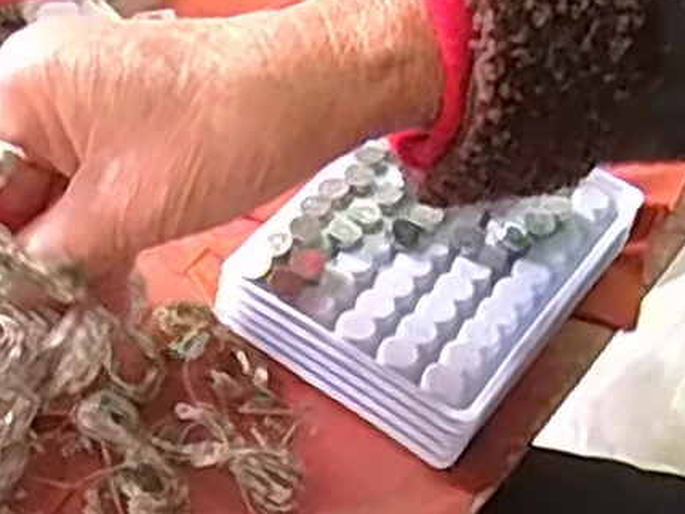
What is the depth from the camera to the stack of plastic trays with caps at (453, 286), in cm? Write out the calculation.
Edges: (613, 174), (399, 447)
True size across the view ≈ 12.1 cm
Size in pixels = sqrt((613 - 399)^2 + (447 - 174)^2) = 347 px
Focal length ≈ 1100 px
Distance = focal length * true size / size in pixels = 1100 * 12.1 / 347 = 38.4 cm
